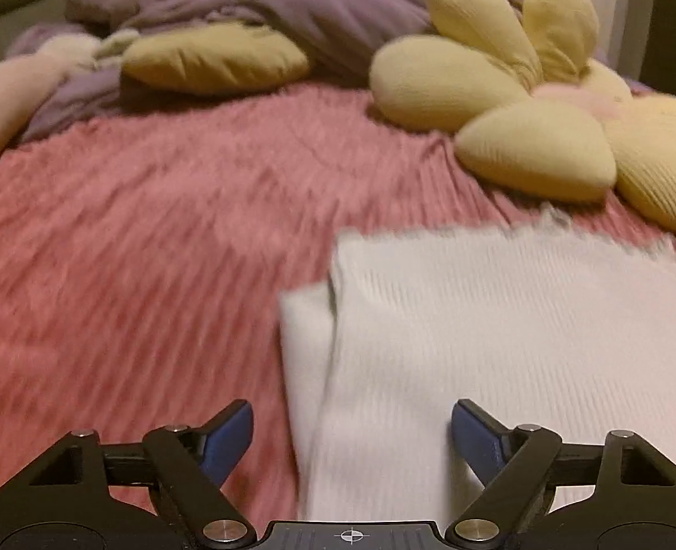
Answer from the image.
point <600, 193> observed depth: 30.9 cm
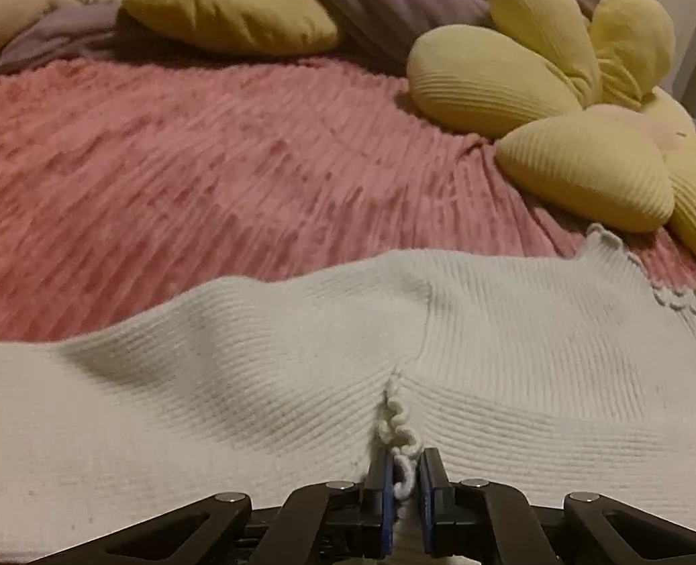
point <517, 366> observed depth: 20.4 cm
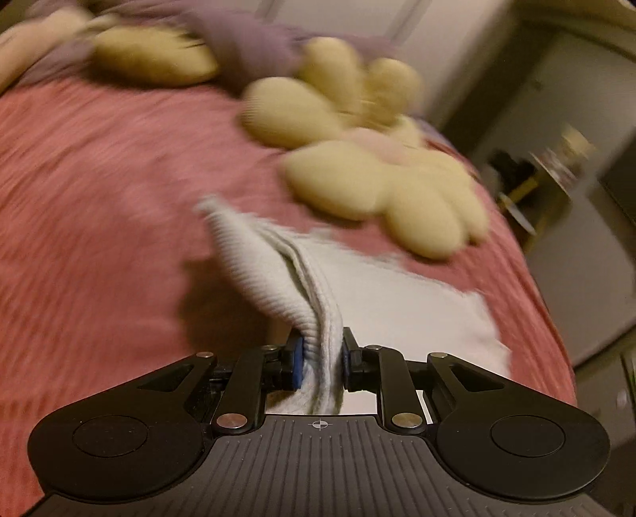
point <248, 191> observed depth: 36.2 cm
